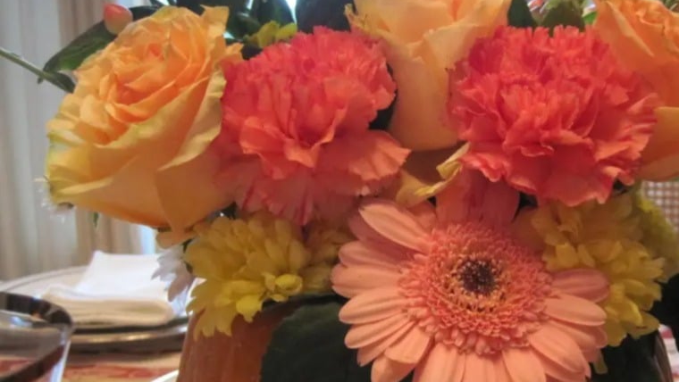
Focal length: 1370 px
**Question:** What gripper opening do I need for the orange rose near (146,124)?
**Answer:** Best guess: 0.079 meters.

**Question:** I want to know how far the white napkin is from the camera.
**Answer:** About 0.931 meters.

**Question:** Checking: how far is the orange rose near (146,124) from my camera right now?
**Answer:** The orange rose near (146,124) sits about 0.482 meters away.

